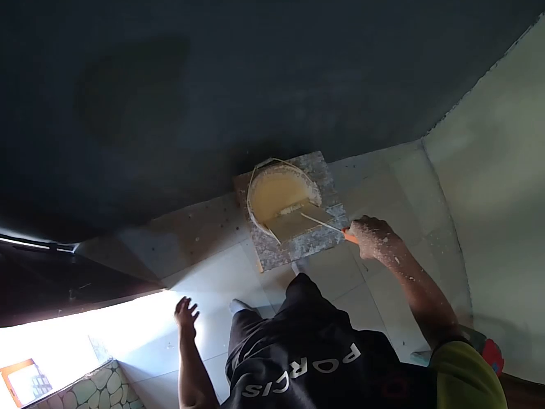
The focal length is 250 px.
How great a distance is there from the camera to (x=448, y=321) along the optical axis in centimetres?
33.7

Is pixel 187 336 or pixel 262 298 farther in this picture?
pixel 262 298

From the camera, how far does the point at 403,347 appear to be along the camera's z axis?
1.41 m

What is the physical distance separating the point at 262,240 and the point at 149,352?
1.10 meters

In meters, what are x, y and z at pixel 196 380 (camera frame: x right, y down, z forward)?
(-0.159, 0.386, 0.435)

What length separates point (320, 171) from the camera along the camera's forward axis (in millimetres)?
1170

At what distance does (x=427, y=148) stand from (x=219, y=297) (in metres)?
1.84

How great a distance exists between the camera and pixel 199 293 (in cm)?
143.7

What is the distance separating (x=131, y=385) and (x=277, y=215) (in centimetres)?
158.2

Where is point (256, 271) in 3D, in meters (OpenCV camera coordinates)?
(-0.091, 0.400, 1.469)

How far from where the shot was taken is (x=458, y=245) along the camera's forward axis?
1.61 meters

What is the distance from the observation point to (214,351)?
134.6 cm

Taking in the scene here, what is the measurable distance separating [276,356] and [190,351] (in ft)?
0.88

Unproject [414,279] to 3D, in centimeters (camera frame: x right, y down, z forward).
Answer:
(24.9, 12.6, 37.5)

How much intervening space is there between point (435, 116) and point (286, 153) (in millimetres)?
1183

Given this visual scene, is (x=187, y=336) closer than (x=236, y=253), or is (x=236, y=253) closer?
(x=187, y=336)

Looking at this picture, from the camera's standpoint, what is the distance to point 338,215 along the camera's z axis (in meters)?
1.15

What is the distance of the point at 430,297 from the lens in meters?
0.36

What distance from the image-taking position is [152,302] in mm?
1319

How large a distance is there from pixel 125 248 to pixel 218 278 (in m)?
0.65
